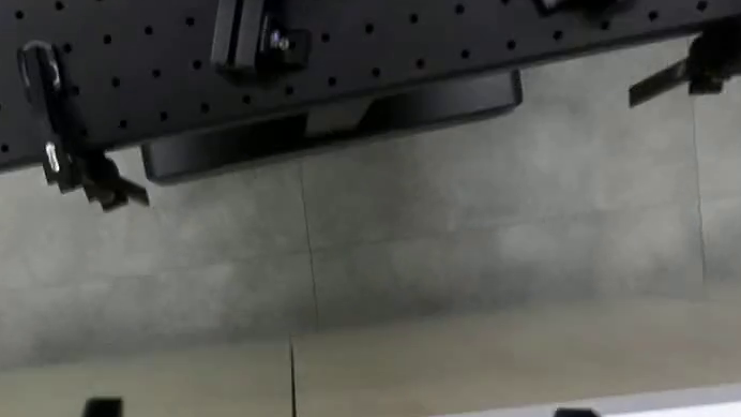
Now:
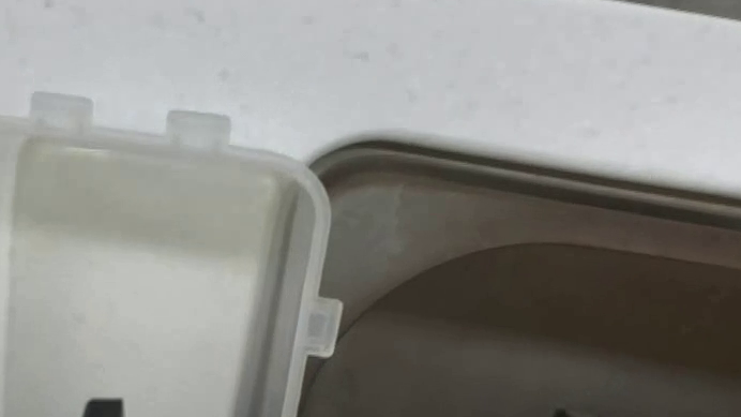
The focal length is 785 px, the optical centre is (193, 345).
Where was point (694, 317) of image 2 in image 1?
out of view
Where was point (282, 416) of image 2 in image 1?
out of view
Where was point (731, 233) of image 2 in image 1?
out of view
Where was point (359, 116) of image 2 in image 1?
out of view
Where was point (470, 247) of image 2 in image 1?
out of view
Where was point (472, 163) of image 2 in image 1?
out of view
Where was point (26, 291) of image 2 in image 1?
out of view
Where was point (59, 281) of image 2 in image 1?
out of view
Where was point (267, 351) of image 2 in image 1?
out of view
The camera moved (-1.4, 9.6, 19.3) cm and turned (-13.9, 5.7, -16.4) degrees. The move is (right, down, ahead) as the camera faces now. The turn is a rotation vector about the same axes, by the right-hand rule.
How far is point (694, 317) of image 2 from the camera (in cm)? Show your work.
Match in image 1: out of view, so can't triangulate
Depth by eye ≈ 49.2 cm
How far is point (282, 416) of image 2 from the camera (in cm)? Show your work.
Match in image 1: out of view, so can't triangulate
Depth by eye ≈ 25.7 cm
